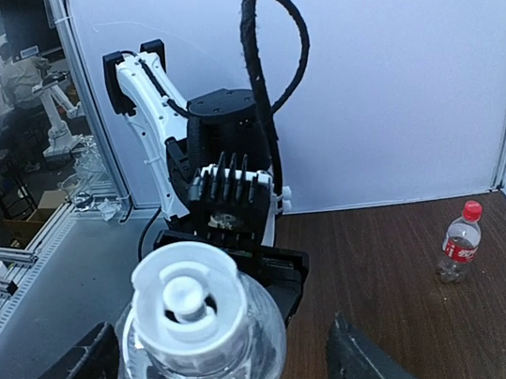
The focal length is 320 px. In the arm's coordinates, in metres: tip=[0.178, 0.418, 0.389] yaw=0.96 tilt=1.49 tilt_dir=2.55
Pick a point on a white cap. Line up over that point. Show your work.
White cap: at (189, 302)
Going straight down, the gripper lands at: (222, 341)
Offset right in the picture ≈ -0.003 m
Offset up in the picture ≈ -0.006 m (as if seen from straight overhead; perspective puts the point's pixel above the landing spot)
Picture right, in the arm's axes = (cos(yaw), sin(yaw)) = (cos(0.96), sin(0.96)) = (0.574, 0.819)
Picture up, in the arm's axes = (-sin(yaw), cos(yaw)) = (-0.819, 0.574)
Move = offset right × picture right + offset up × picture up = -0.003 × (0.574, 0.819) + (-0.006) × (-0.819, 0.574) = (0.003, -0.006) m
Goal = tip + move = (0.178, 0.418) + (0.003, -0.006) = (0.181, 0.412) m
Length of the move = √(0.003² + (-0.006)²) = 0.007 m
Already lined up (within 0.02 m)? 0.007 < 0.02, so yes
